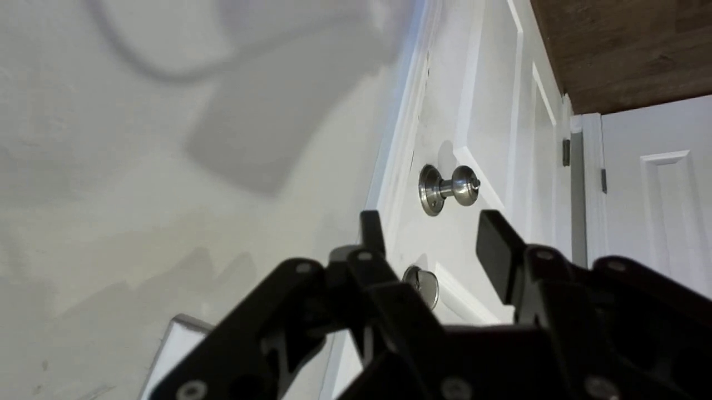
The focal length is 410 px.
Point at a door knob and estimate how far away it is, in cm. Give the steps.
Location: (460, 188)
Endpoints: (419, 189), (477, 191)
Size in pixels = √((477 − 419)² + (191 − 189)²) = 58 px
True size ≈ 7.5 cm
Depth = focal length × true size / size in pixels = 410 × 7.5 / 58 = 53.0 cm
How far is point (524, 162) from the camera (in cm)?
100.4
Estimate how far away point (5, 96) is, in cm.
19.1
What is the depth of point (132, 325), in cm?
22.3
